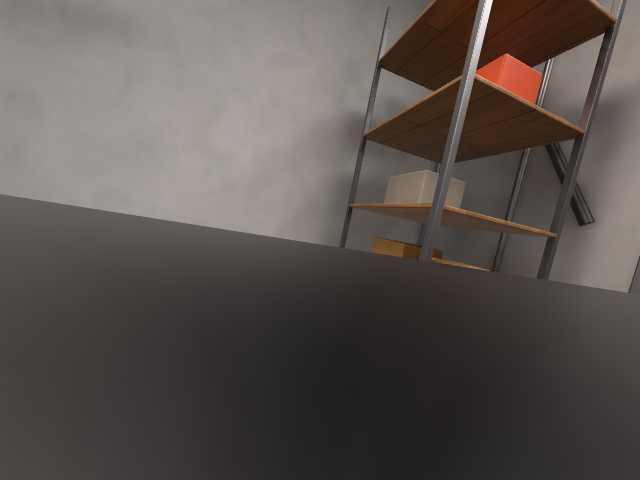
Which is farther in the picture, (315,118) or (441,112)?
(315,118)

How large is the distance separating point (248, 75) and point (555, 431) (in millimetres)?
2738

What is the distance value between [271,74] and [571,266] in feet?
9.441

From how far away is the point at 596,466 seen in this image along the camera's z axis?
56 mm

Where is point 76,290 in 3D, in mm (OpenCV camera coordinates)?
(-95, 20, 91)

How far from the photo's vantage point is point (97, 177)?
195.6 centimetres

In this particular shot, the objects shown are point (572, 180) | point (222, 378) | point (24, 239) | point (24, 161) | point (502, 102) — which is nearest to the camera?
point (222, 378)

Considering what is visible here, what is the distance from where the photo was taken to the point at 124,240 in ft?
0.600

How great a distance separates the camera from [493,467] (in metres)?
0.050

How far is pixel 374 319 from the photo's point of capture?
0.394ft

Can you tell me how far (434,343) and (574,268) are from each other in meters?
2.257

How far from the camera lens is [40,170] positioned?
184.5 centimetres

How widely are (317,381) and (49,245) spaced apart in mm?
177

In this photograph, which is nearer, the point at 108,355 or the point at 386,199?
the point at 108,355

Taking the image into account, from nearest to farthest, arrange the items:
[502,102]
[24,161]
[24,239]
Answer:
[24,239], [502,102], [24,161]

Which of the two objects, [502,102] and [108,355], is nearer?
[108,355]

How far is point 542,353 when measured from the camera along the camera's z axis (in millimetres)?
118

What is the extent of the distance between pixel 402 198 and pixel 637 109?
1.448m

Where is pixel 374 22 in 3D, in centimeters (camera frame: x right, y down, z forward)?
(57.0, -227.3, 245.5)

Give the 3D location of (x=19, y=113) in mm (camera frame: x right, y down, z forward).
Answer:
(-2258, -950, 1765)

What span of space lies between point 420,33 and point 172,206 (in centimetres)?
236.7

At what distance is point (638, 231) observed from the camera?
4.486 feet

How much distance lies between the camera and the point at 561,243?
168.6 centimetres
